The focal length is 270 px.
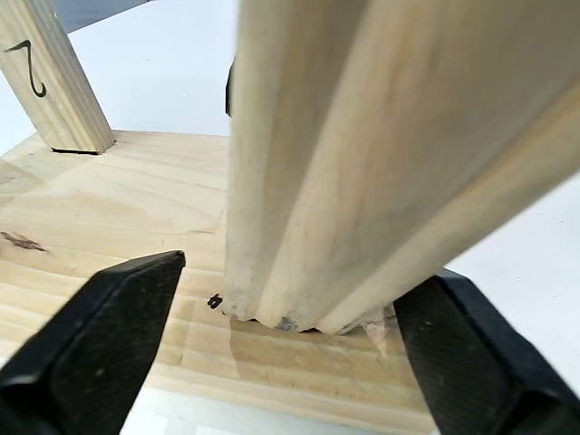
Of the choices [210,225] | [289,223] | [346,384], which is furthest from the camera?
[210,225]

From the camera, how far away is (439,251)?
0.061 meters

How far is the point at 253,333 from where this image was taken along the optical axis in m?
0.095

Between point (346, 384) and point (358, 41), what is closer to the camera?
point (358, 41)

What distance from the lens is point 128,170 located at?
15.3cm

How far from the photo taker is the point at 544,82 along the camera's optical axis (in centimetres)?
3.7

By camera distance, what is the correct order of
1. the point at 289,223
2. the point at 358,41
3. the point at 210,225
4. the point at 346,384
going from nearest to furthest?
the point at 358,41 → the point at 289,223 → the point at 346,384 → the point at 210,225

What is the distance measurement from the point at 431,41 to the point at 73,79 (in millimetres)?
200

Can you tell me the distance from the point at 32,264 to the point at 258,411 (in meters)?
0.112

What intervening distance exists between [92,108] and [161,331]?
163mm

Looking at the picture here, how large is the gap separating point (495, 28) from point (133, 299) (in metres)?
0.084

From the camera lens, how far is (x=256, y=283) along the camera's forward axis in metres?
0.076

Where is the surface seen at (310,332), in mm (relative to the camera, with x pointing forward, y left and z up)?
(93, -7, -32)

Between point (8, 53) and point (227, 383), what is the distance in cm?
20.6

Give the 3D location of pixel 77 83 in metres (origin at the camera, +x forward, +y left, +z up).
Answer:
(0.162, 0.125, 0.091)

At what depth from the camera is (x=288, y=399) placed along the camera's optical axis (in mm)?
86

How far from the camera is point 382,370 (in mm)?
85

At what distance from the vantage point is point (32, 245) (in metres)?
0.122

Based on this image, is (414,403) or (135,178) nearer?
(414,403)

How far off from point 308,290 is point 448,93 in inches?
2.27

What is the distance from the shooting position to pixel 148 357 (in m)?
0.076

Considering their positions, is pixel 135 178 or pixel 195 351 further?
pixel 135 178

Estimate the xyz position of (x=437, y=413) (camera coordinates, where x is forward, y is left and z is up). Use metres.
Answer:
(0.065, -0.035, -0.042)
